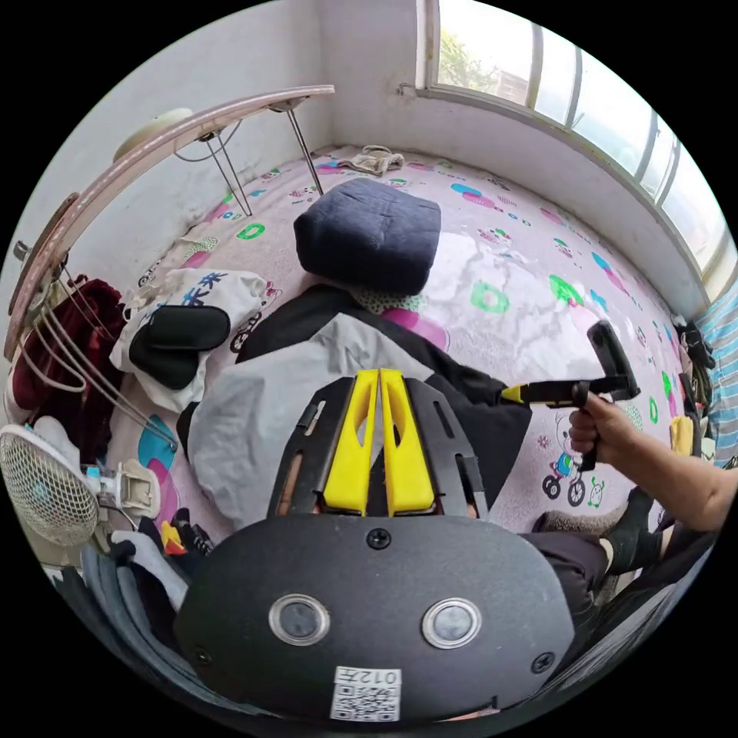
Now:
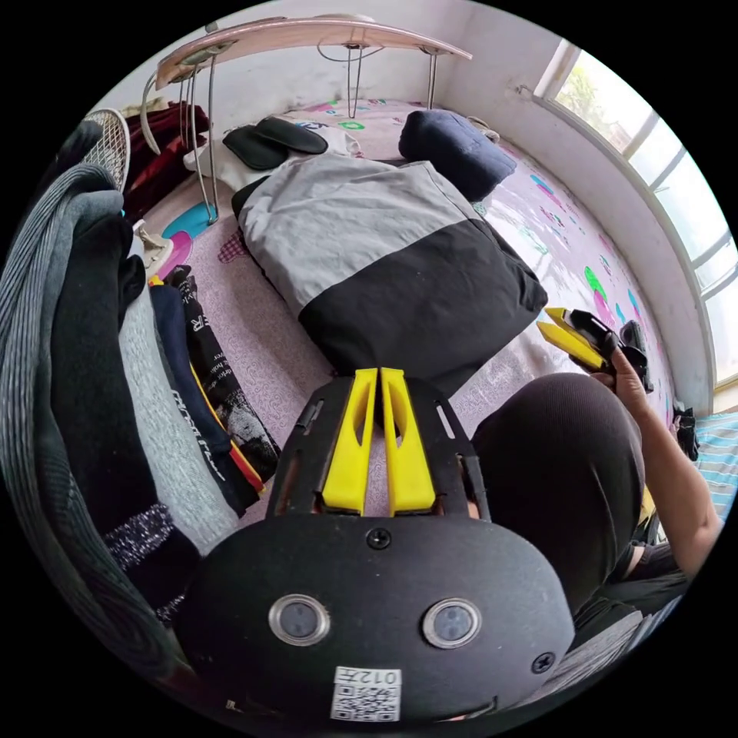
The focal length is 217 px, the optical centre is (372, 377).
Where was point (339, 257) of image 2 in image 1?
hidden
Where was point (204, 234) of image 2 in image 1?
[176, 467]
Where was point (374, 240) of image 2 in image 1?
hidden
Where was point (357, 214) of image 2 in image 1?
hidden
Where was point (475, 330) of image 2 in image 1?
hidden
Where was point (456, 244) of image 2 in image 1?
hidden
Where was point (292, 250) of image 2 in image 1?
hidden
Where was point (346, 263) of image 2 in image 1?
hidden
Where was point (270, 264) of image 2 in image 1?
hidden
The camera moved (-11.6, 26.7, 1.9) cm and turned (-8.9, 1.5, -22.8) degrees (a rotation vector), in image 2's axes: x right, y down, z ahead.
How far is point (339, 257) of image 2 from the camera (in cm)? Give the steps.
In image 1: hidden, so can't triangulate
Estimated depth: about 24.0 cm
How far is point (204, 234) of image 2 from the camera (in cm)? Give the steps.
In image 1: (176, 467)
Lens distortion: too large to triangulate
Estimated depth: about 31.6 cm
